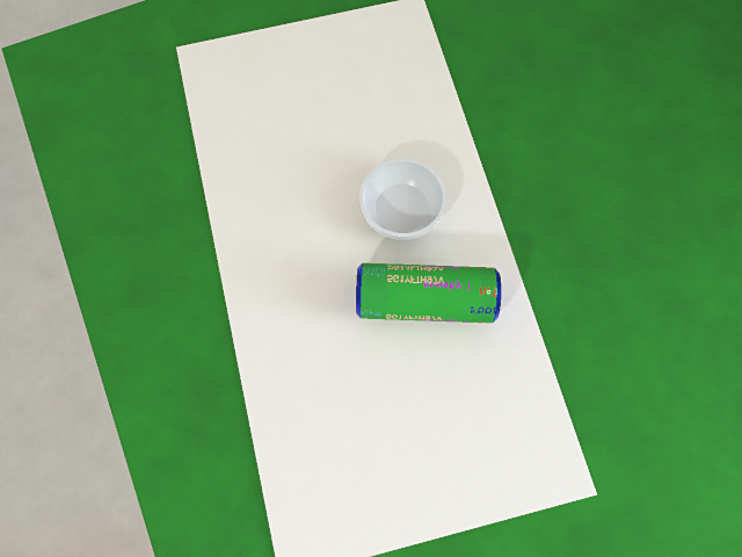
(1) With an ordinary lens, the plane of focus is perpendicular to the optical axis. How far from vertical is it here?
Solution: 69 degrees.
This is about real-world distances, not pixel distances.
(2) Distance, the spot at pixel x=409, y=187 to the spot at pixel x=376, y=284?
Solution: 14 cm.
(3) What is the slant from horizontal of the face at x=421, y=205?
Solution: 0 degrees.
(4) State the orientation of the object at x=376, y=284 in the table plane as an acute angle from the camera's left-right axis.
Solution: 2 degrees.
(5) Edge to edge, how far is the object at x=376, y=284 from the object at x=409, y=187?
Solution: 3 cm.
